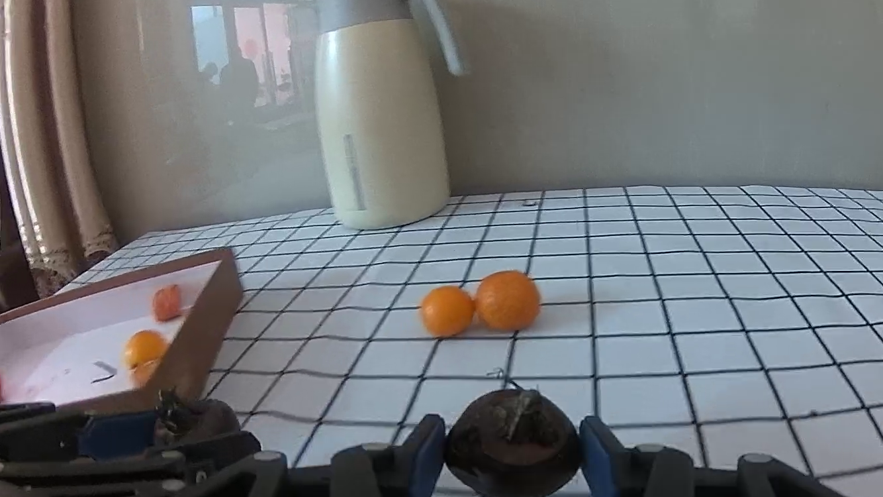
Estimate the dark fruit at 511,446's real width, not how big it looks in the image. Give it in cm. Reply in plain English.

A grasp on the dark fruit at 511,446 requires a jaw opening of about 3.4 cm.

Estimate how far the cream thermos jug at 376,94 lies from the dark fruit at 511,446 in the physical scene. Give it in cm. Reply in plain English.

Taking depth into account, the dark fruit at 511,446 and the cream thermos jug at 376,94 are 42.0 cm apart.

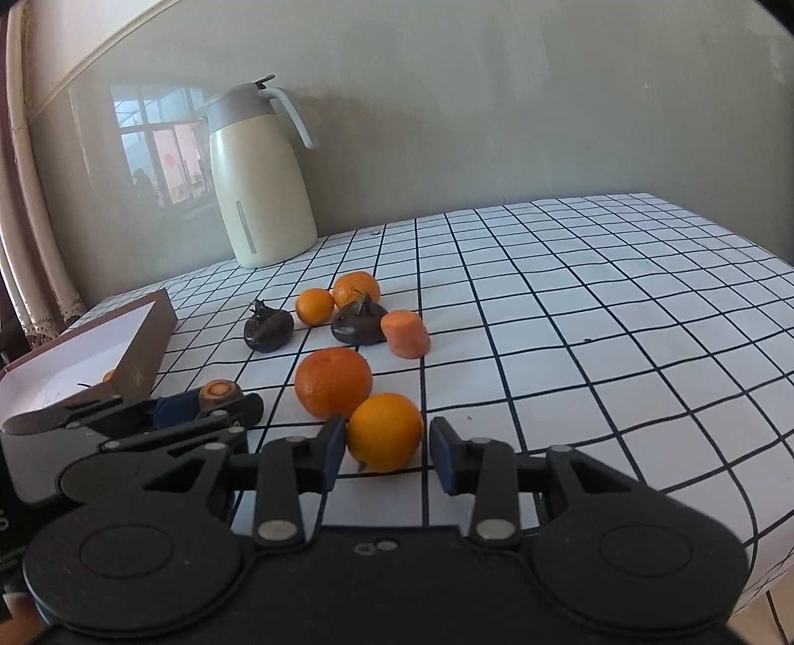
Estimate the round orange fruit at 384,428's real width, not how big it looks in the image. Give it in cm. Reply in plain English.

A grasp on the round orange fruit at 384,428 requires a jaw opening of about 2.9 cm.

Estimate how far the round orange fruit at 384,428 lies from the small orange at 335,377 in the physical scene. Give it in cm. Reply in plain English.

Taking depth into account, the small orange at 335,377 and the round orange fruit at 384,428 are 6.4 cm apart.

